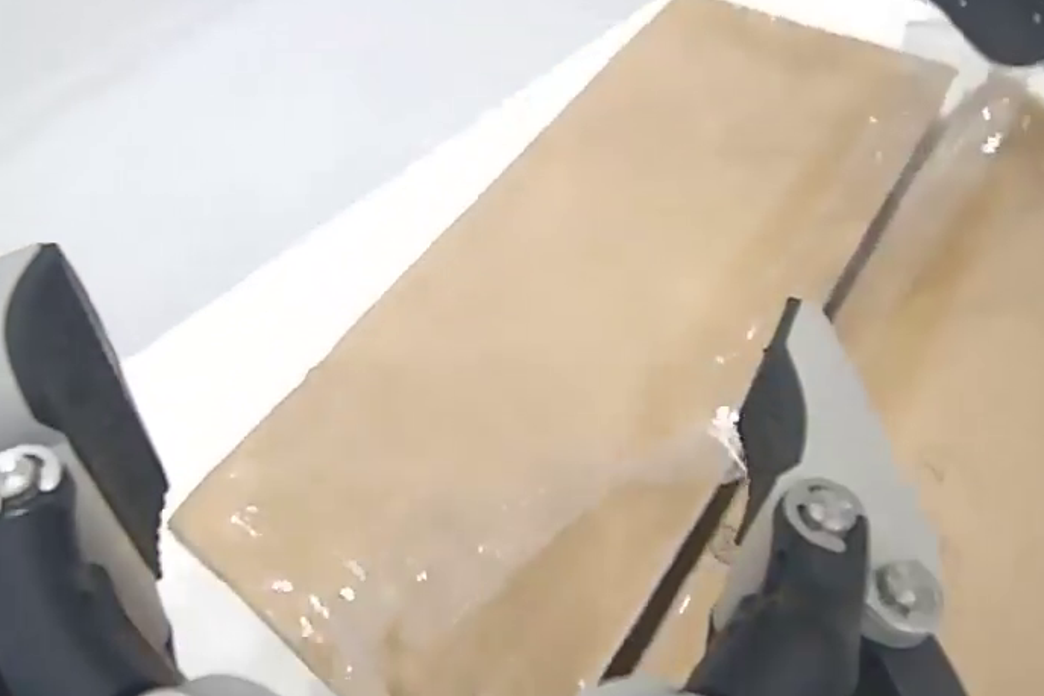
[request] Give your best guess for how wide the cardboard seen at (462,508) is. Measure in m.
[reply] 0.114
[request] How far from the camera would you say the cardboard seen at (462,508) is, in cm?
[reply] 20.0
